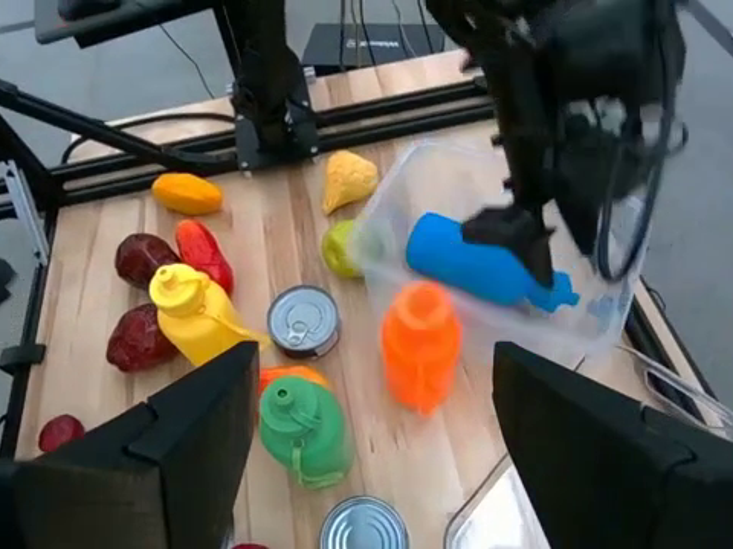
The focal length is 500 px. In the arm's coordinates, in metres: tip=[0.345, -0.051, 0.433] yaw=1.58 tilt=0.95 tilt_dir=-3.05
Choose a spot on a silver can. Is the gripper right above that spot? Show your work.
Silver can: pixel (364, 525)
Where the gripper would land: (391, 547)
Error right in the picture ≈ -0.024 m
Error up in the picture ≈ 0.016 m
Picture right, in the arm's axes = (cos(yaw), sin(yaw)) = (cos(1.58), sin(1.58)) = (-0.009, 1.000)
Picture up, in the arm's axes = (-sin(yaw), cos(yaw)) = (-1.000, -0.009)
Move = error right · picture right + error up · picture up = -0.024 · (-0.009, 1.000) + 0.016 · (-1.000, -0.009) = (-0.016, -0.024) m
New position = tip + move = (0.345, -0.051) + (-0.016, -0.024) = (0.329, -0.075) m
Length of the move = √((-0.016)² + (-0.024)²) = 0.029 m
Lined up (within 0.02 m)? 0.029 ≥ 0.02, so no
